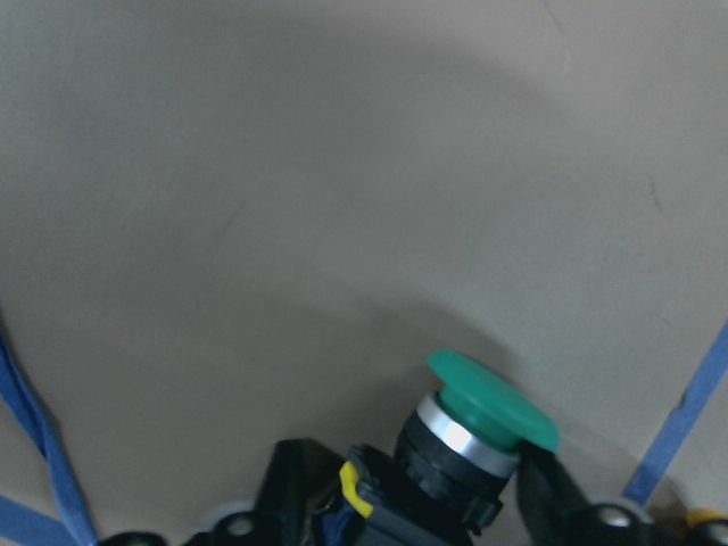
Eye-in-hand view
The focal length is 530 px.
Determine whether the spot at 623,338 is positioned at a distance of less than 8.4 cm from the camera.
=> no
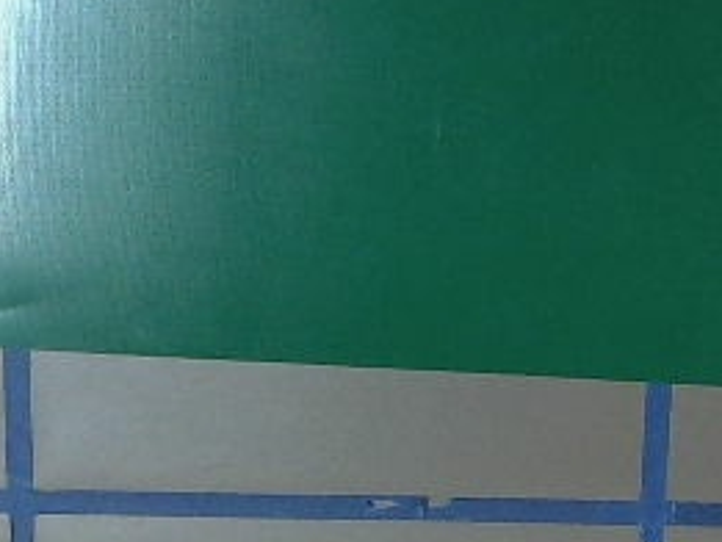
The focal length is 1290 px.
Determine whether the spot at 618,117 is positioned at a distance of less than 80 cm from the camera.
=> yes
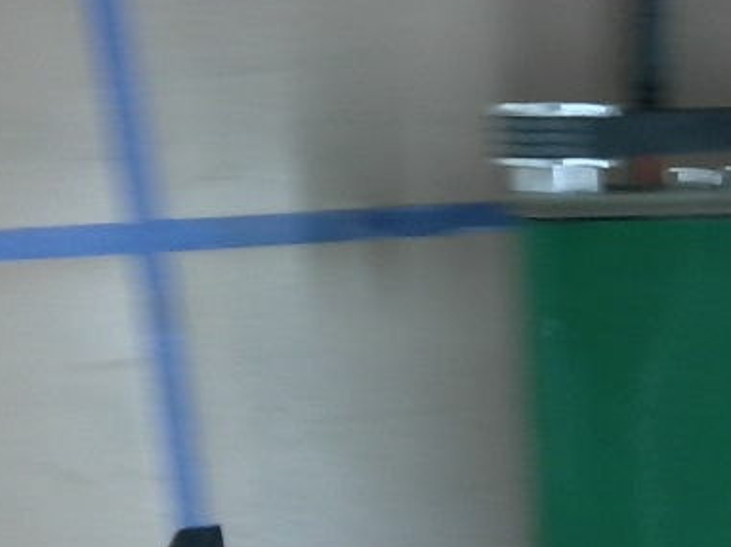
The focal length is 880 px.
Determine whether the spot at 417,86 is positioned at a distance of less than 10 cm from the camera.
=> no
